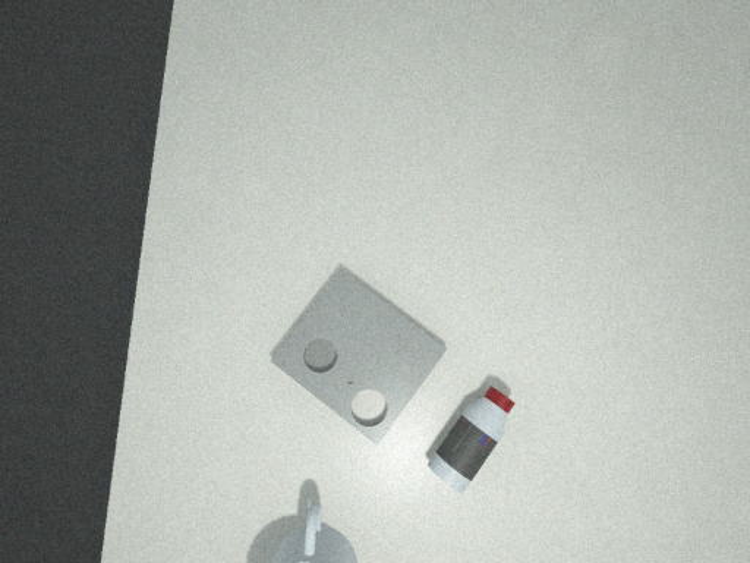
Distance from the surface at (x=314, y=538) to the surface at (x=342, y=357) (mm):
167 millimeters
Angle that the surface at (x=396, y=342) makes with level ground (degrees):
0 degrees
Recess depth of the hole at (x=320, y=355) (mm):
13 millimeters
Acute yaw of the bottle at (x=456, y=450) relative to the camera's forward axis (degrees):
36 degrees
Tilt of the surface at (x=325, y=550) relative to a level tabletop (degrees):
90 degrees
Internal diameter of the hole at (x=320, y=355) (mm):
36 millimeters
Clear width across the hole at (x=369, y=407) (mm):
38 millimeters
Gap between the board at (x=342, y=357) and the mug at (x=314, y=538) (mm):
75 millimeters
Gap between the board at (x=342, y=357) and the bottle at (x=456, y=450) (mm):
50 millimeters
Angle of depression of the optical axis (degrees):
83 degrees
